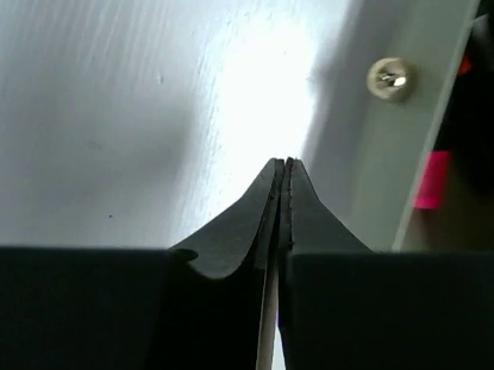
Query: Tell me if the small round metal knob at (391, 81) would slide into a 1 cm opening without touching the sides.
Result: No
